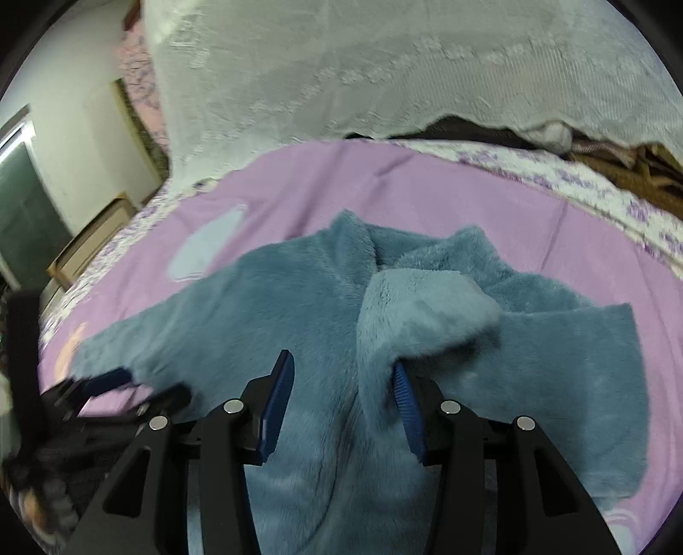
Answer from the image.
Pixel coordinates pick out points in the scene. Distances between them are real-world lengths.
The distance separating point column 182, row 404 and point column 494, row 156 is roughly 48 centimetres.
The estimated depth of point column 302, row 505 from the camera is 12 centimetres.
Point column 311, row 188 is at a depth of 36 centimetres.
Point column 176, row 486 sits 5 centimetres from the camera.
